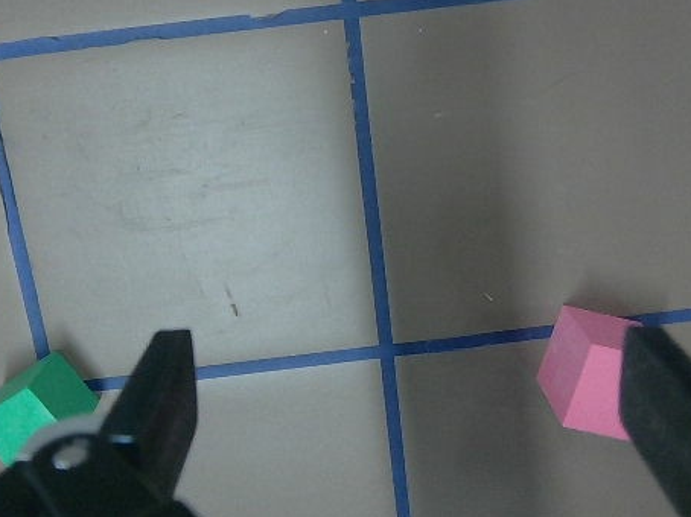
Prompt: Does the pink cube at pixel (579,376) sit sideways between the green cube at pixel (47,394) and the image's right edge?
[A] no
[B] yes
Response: B

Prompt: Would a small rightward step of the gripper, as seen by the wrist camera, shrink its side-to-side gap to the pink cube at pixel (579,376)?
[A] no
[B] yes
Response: B

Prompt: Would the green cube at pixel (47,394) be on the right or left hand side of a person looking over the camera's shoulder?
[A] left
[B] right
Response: A

